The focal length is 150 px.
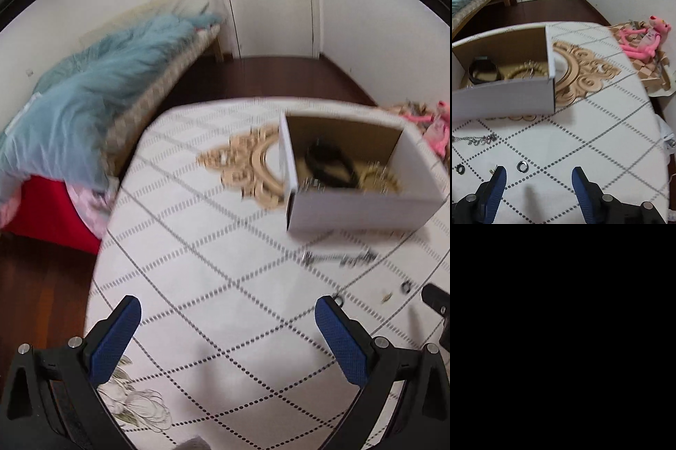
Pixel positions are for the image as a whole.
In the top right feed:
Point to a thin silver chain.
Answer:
(474, 139)

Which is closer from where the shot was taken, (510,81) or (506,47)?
(510,81)

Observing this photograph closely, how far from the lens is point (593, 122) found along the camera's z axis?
7.43 inches

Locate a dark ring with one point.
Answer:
(523,166)

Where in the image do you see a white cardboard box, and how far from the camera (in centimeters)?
[497,100], 15.2 centimeters

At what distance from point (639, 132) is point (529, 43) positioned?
8.42 inches

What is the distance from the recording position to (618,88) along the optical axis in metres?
0.222

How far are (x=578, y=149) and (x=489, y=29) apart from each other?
5.211 feet

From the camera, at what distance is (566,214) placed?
0.426ft

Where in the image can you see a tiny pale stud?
(492,171)

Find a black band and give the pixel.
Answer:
[483, 72]

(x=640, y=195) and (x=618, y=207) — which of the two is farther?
(x=640, y=195)

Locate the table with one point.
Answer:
(598, 137)

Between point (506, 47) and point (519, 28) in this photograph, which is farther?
point (506, 47)

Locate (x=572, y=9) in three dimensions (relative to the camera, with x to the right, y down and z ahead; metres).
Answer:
(0.162, -1.261, 1.461)

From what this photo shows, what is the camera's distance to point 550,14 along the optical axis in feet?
4.406

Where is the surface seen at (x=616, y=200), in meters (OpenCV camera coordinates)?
(0.034, 0.050, 0.071)

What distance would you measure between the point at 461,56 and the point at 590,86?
0.229m

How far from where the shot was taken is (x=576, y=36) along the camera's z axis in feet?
0.983

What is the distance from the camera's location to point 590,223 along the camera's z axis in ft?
0.205

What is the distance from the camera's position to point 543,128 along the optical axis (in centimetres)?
18.1

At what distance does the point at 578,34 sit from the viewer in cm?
30.6

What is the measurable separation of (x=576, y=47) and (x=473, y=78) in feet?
0.668
